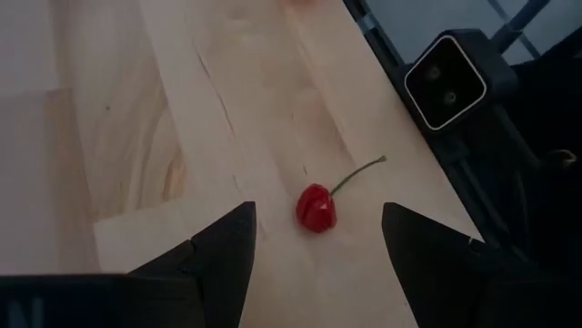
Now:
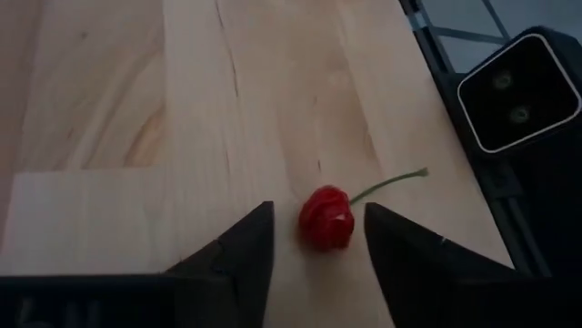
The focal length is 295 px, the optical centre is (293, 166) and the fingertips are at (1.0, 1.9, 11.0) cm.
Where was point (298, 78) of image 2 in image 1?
[275, 101]
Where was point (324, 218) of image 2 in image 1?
[313, 209]
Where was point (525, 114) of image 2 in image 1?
[454, 96]
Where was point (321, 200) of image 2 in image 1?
[309, 196]
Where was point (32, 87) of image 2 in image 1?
[84, 157]
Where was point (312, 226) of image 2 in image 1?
[306, 216]
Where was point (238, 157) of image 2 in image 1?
[243, 175]
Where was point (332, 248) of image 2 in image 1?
[324, 229]
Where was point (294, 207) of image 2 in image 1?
[291, 204]
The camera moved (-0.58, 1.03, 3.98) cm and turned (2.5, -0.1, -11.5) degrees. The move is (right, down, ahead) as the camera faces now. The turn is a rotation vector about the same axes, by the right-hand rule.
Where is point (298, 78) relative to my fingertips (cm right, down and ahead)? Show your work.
Same point in image 1: (275, 101)
Lens distortion: small
With the camera's turn undone = (275, 101) rotated by (-2.5, 0.1, 11.5) degrees = (288, 112)
Disparity in y = 112 − 78 = 34 px
Pixels from centre = 112 − 166 = -54 px
Depth = (focal length × move down − pixels from centre × move ahead) / disparity = (295 × 1.03 − (-54) × 3.98) / 34 = (303.85 − (-214.92)) / 34 = 518.77 / 34 = 15.3 cm
Right of the camera = (x − centre x) × depth / focal length = (298 − 293) × 15.3 / 295 = 0.3 cm
Down from the camera = (y − centre y) × depth / focal length = (78 − 166) × 15.3 / 295 = -4.6 cm
Offset = (right, down, depth) − fingertips = (0.3, -4.6, 15.3) − (1.0, 1.9, 11.0) = (-0.7, -6.5, 4.3) cm
Between the fingers? no
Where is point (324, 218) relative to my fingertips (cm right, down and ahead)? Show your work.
Same point in image 1: (313, 209)
Lens distortion: small
With the camera's turn undone = (313, 209) rotated by (-2.5, 0.1, 11.5) degrees = (303, 225)
Disparity in x = 303 − 324 = -21 px
Pixels from centre = 303 − 293 = 10 px
Depth = (focal length × move right − pixels from centre × move ahead) / disparity = (295 × (-0.58) − 10 × 3.98) / (-21) = (-171.1 − 39.8) / (-21) = -210.9 / (-21) = 10.0 cm
Right of the camera = (x − centre x) × depth / focal length = (324 − 293) × 10.0 / 295 = 1.1 cm
Down from the camera = (y − centre y) × depth / focal length = (218 − 166) × 10.0 / 295 = 1.8 cm
Offset = (right, down, depth) − fingertips = (1.1, 1.8, 10.0) − (1.0, 1.9, 11.0) = (0.1, -0.1, -1.0) cm
Between the fingers? yes
